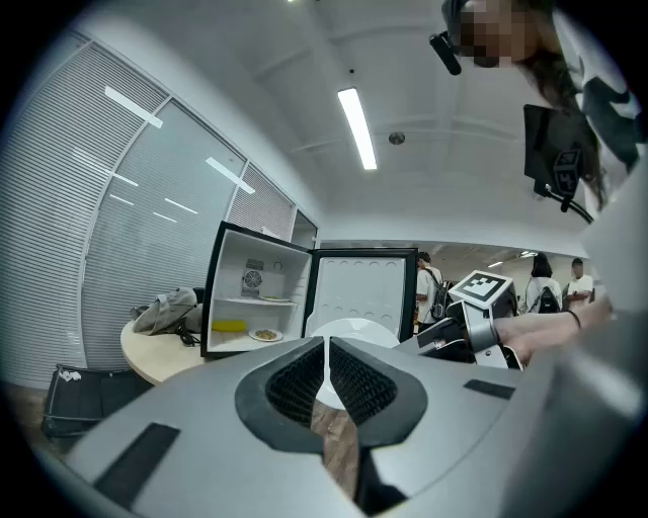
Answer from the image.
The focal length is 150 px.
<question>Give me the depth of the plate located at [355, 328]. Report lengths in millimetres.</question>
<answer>228 mm.</answer>
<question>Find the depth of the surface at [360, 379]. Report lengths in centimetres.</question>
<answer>7.0 cm.</answer>
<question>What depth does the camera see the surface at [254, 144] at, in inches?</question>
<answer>65.3 in.</answer>
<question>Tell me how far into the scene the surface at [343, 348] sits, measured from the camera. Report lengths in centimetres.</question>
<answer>8.8 cm.</answer>
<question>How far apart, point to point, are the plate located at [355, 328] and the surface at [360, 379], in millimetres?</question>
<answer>166 mm.</answer>
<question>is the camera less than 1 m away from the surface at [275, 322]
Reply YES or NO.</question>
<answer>YES.</answer>
